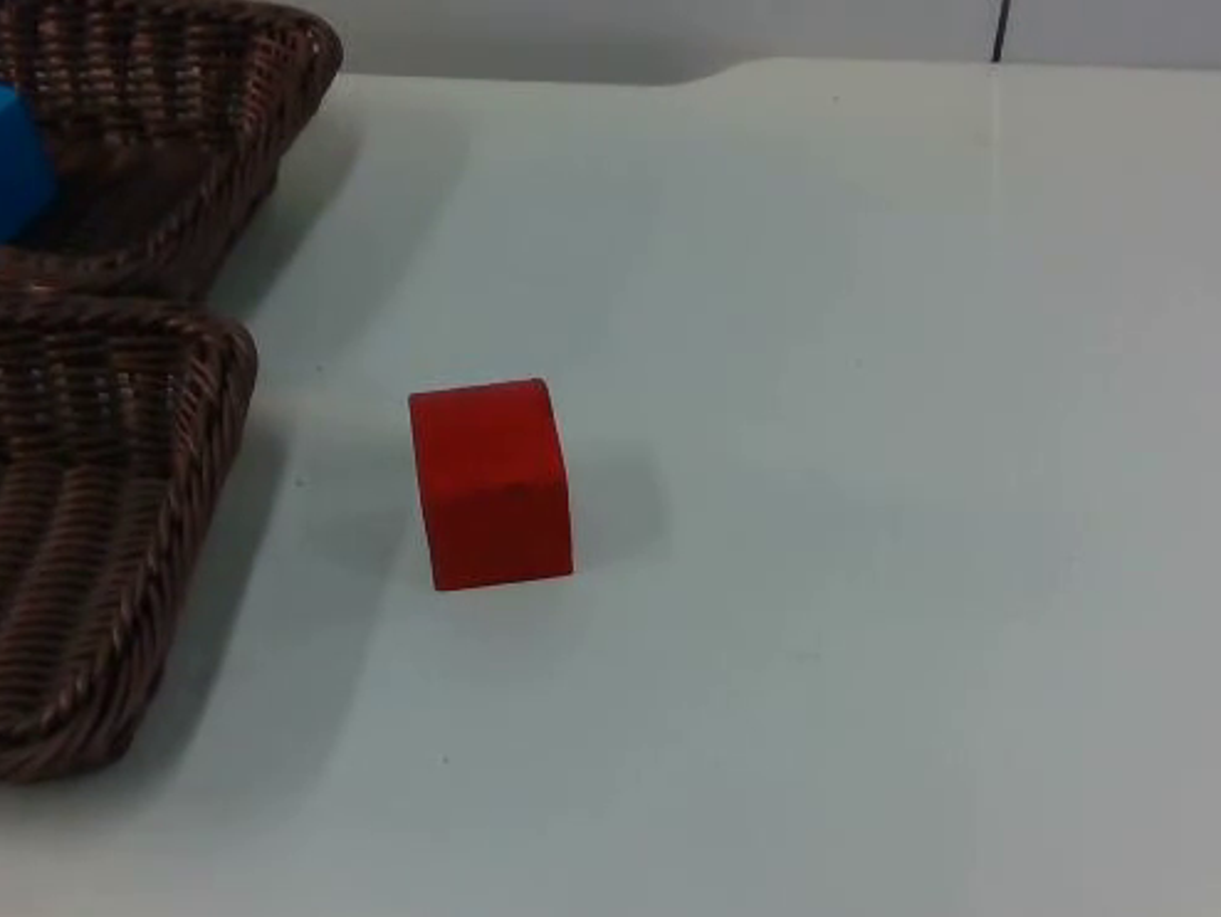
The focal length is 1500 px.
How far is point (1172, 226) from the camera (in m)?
0.630
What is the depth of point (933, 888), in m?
0.433
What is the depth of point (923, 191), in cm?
65.5
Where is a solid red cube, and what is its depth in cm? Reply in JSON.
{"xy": [488, 456], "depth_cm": 48.5}
